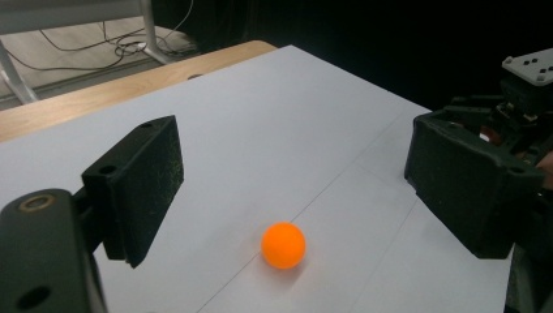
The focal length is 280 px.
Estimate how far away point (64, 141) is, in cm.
33.8
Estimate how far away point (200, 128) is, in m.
0.393
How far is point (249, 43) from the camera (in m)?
0.699
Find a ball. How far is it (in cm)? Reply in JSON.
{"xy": [283, 245], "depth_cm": 23.9}
